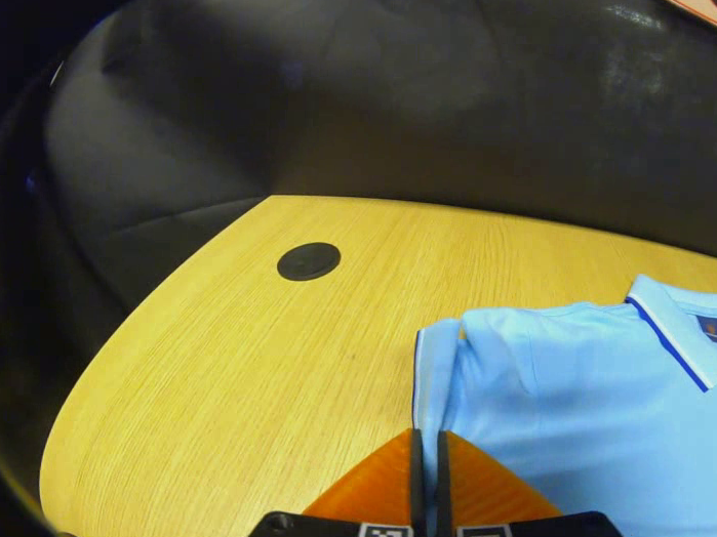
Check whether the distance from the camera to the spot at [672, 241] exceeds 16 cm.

yes

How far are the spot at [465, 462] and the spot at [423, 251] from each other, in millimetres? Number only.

194

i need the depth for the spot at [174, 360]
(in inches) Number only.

7.8

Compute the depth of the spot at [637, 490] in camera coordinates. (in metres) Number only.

0.075

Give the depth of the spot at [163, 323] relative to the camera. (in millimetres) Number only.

233

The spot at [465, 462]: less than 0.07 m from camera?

no

